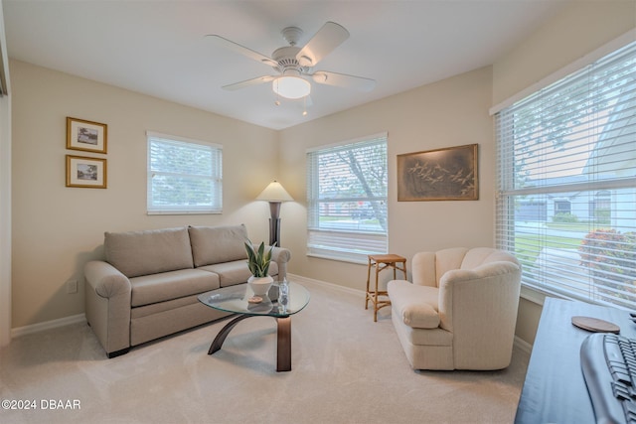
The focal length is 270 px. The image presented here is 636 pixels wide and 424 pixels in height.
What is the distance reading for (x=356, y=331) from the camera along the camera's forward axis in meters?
2.64

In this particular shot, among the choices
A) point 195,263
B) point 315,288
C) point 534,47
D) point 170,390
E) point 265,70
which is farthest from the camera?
point 315,288

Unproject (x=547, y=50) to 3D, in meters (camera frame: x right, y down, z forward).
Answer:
(1.73, -1.22, 2.04)

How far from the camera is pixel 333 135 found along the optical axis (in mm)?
4031

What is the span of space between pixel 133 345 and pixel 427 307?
2.39m

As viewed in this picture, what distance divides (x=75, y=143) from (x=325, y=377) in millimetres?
3297

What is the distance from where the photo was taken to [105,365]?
204 cm

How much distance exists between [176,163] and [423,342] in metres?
3.48

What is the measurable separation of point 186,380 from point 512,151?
127 inches

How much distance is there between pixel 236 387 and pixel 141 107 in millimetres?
3240

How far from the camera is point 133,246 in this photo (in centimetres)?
282

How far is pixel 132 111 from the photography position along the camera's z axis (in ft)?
10.5

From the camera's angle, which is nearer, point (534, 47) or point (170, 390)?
point (170, 390)

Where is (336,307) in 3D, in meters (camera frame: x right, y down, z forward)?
(0.22, 1.14, 3.24)

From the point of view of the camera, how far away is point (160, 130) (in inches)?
135

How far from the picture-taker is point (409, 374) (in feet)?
6.33

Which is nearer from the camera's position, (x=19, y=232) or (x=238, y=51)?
(x=238, y=51)

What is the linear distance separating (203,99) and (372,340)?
11.2ft

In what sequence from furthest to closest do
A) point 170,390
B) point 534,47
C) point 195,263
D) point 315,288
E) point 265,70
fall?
1. point 315,288
2. point 195,263
3. point 265,70
4. point 534,47
5. point 170,390

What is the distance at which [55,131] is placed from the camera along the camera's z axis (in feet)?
8.89

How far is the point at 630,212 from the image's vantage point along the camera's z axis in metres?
1.53

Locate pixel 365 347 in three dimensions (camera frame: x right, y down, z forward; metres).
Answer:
(0.41, 1.16, 2.34)

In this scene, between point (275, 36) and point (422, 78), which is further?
point (422, 78)
